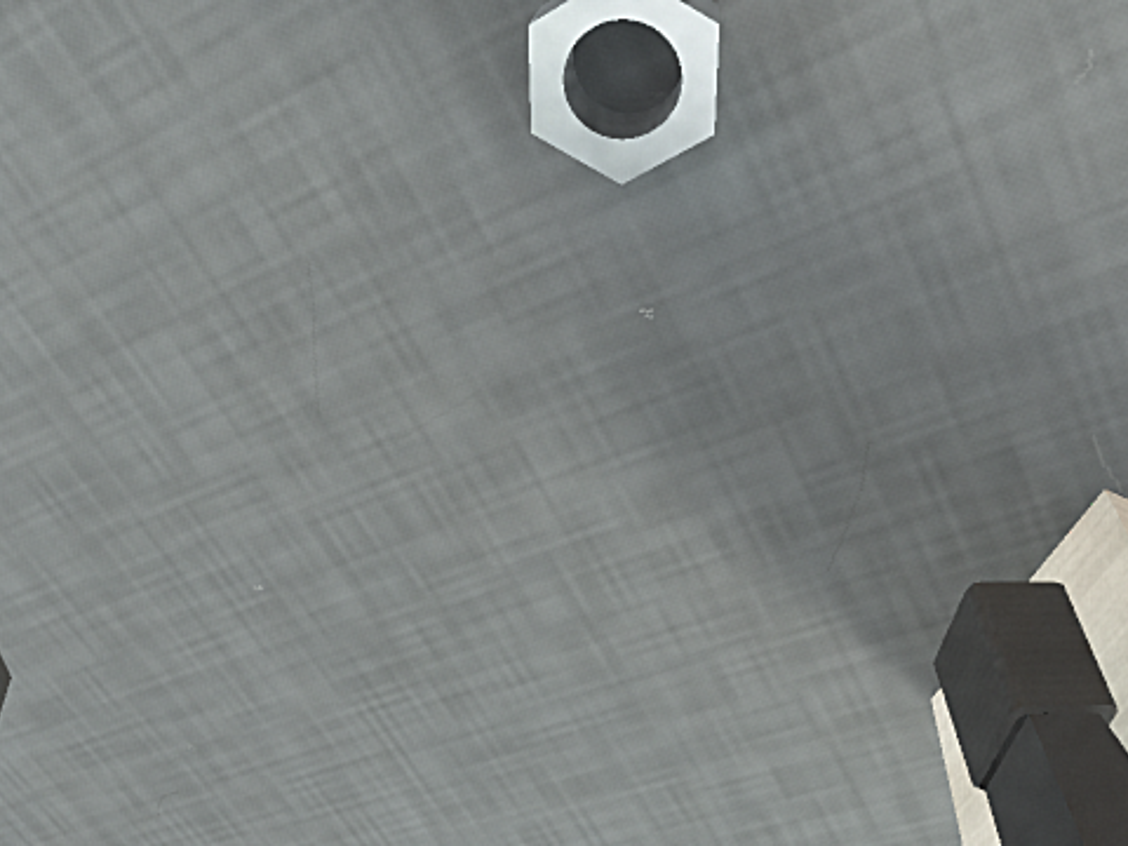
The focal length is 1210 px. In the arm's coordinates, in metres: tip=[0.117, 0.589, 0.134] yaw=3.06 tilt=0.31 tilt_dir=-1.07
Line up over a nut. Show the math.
Nut: at (607, 128)
Going straight down, the gripper lands at: (538, 407)
Gap right in the image ≈ 0.008 m
Gap up in the image ≈ 0.039 m
Image right, in the arm's axes = (cos(yaw), sin(yaw)) = (cos(3.06), sin(3.06)) = (-0.997, 0.082)
Image up, in the arm's axes = (-sin(yaw), cos(yaw)) = (-0.082, -0.997)
Move = gap right * image right + gap up * image up = 0.008 * (-0.997, 0.082) + 0.039 * (-0.082, -0.997) = (-0.011, -0.038) m
Goal = tip + move = (0.117, 0.589) + (-0.011, -0.038) = (0.106, 0.551) m
Distance to move = sqrt((-0.011)^2 + (-0.038)^2) = 0.040 m
Lined up already (within 0.02 m)? 0.040 >= 0.02, so no
